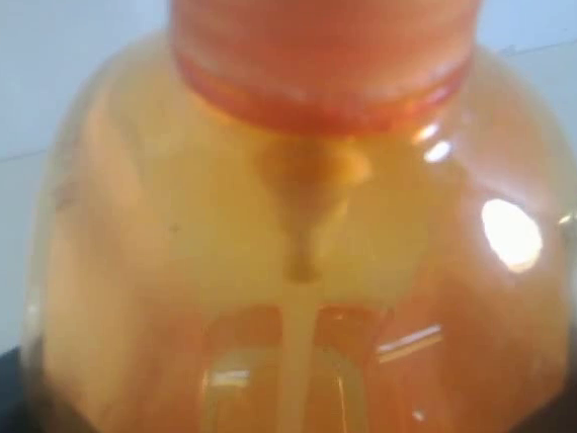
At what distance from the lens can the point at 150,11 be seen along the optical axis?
18.12 inches

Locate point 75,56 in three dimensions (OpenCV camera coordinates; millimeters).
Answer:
(-210, -158, 489)

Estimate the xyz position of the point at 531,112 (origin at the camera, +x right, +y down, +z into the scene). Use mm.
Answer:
(224, -96, 454)

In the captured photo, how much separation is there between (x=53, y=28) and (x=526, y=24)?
45.6cm

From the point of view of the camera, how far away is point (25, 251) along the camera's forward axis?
48.4 cm

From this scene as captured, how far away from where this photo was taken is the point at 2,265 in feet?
1.572

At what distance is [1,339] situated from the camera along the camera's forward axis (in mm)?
417

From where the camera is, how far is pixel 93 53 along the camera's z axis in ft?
1.603

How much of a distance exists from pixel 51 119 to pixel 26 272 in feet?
0.574

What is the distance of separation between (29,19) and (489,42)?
1.458 feet

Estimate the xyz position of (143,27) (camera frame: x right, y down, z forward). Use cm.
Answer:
(-13.9, -18.1, 47.2)

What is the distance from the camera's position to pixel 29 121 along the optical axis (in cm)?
54.2

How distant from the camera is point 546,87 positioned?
0.474 meters

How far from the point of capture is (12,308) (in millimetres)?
438

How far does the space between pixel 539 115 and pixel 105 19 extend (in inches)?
16.17

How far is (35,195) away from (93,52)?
16.7cm

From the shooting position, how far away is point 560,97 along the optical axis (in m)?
0.460
